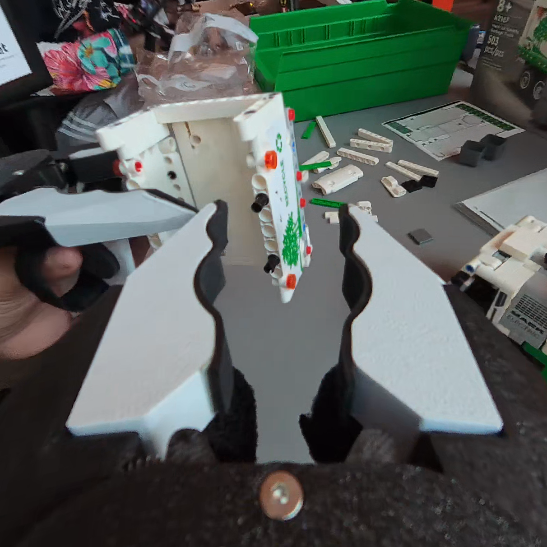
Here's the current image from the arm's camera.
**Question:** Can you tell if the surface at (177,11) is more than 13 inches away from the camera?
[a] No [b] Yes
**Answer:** [b] Yes

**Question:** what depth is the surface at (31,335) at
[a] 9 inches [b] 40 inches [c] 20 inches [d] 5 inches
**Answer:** [a] 9 inches

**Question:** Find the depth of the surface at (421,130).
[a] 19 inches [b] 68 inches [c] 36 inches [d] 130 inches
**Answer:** [a] 19 inches

